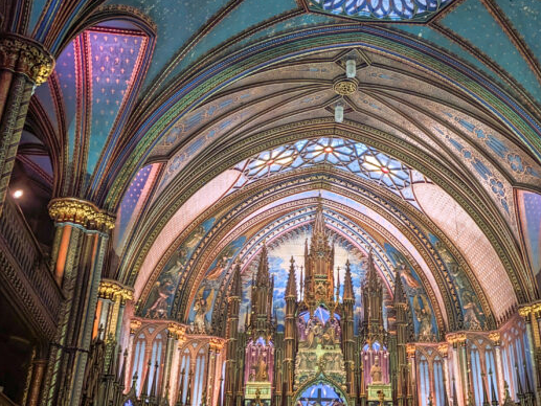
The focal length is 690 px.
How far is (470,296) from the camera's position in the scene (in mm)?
23914

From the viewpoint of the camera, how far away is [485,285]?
23.6 m

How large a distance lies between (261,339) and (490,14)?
43.4ft

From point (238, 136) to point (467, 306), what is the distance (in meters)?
9.92

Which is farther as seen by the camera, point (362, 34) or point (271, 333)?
point (271, 333)

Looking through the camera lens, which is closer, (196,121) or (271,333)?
(196,121)

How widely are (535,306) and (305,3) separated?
439 inches

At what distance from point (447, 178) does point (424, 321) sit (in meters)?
5.60

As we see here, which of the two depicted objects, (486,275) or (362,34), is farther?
(486,275)

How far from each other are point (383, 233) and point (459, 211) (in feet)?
12.6

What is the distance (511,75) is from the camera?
679 inches

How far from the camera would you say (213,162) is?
2232 cm

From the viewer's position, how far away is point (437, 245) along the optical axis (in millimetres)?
24927

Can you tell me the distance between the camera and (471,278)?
78.7 feet

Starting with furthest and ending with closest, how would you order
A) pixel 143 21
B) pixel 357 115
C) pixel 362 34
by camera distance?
pixel 357 115 > pixel 362 34 > pixel 143 21

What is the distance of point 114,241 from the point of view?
19769 mm

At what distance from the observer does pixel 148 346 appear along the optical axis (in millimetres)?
22472

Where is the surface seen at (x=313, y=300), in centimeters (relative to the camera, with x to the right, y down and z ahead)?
(153, 344, 2442)

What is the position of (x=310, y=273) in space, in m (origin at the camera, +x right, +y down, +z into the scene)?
(1.45, 2.54, 25.00)

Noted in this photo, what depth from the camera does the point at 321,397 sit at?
75.9 ft

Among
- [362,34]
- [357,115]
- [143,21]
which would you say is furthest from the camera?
[357,115]

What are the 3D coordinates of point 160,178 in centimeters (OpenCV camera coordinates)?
(-310, -71, 2036)

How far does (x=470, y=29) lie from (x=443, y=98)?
2840 mm
